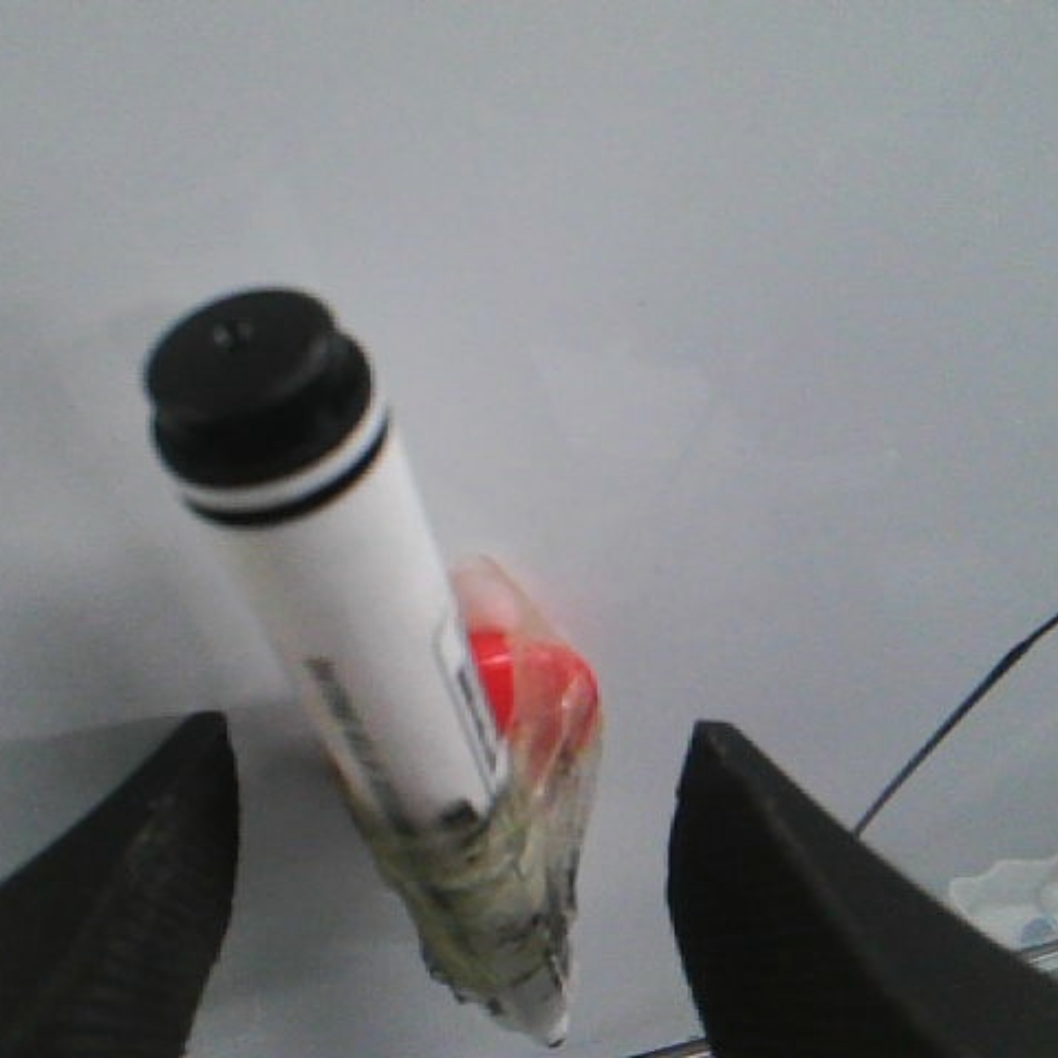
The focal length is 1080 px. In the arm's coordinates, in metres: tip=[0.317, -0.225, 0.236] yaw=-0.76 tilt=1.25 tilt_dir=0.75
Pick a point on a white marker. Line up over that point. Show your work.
White marker: at (276, 439)
Spot straight below the gripper: (458, 793)
Gap right in the image ≈ -0.024 m
Gap up in the image ≈ -0.016 m (measured in the arm's xy plane; from this camera angle, the point appears above the landing spot)
Image right, in the arm's axes = (cos(yaw), sin(yaw)) = (cos(-0.76), sin(-0.76)) = (0.725, -0.689)
Image up, in the arm's axes = (-sin(yaw), cos(yaw)) = (0.689, 0.725)
Move = gap right × image right + gap up × image up = -0.024 × (0.725, -0.689) + (-0.016) × (0.689, 0.725) = (-0.028, 0.005) m
Target = tip + move = (0.317, -0.225) + (-0.028, 0.005) = (0.289, -0.220) m
Distance to move = √((-0.028)² + 0.005²) = 0.028 m
Already lined up (within 0.02 m)? 0.028 ≥ 0.02, so no
